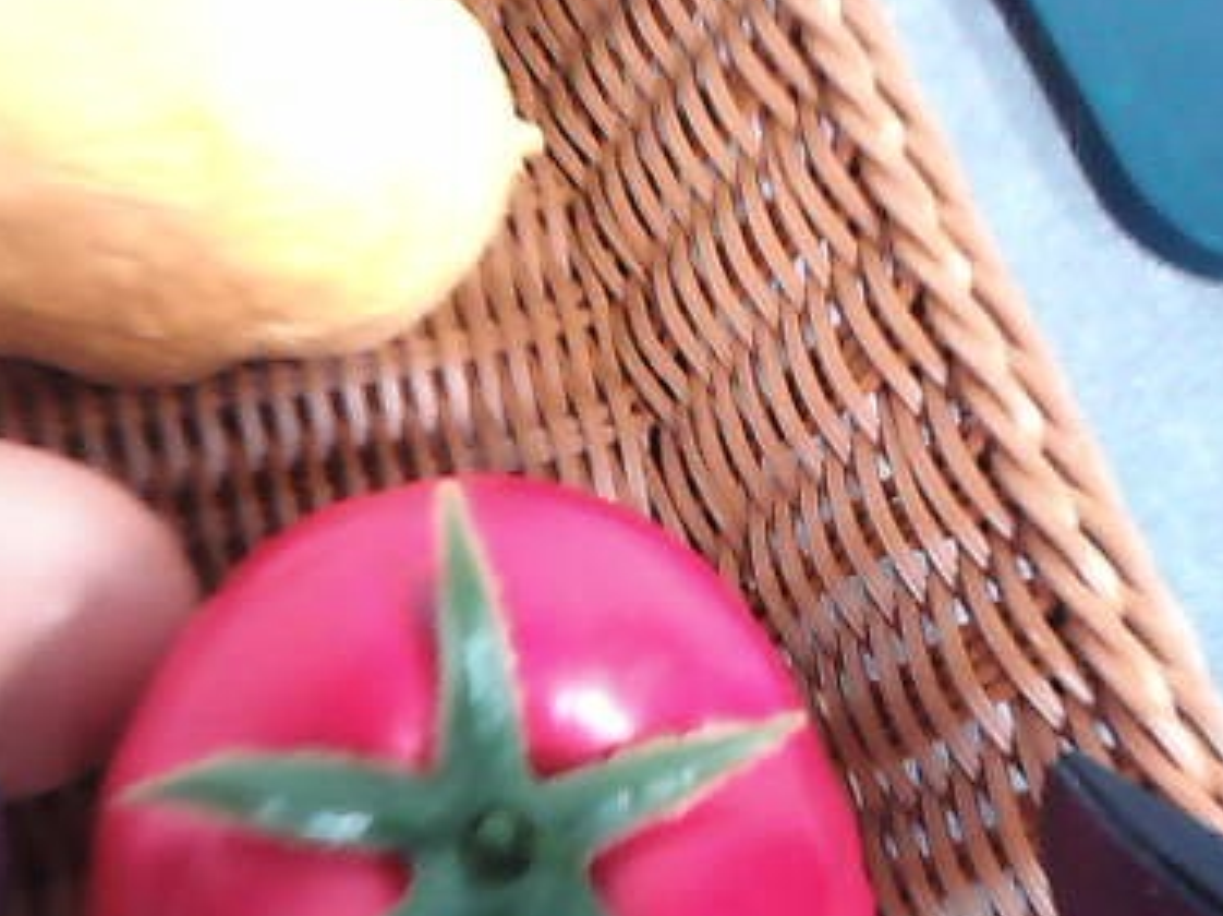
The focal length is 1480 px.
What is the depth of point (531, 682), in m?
0.138
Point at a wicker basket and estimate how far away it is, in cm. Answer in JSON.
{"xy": [740, 322], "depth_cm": 20.9}
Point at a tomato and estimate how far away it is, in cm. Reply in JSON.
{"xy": [485, 904], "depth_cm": 12.8}
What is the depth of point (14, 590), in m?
0.168
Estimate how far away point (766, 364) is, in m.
0.205
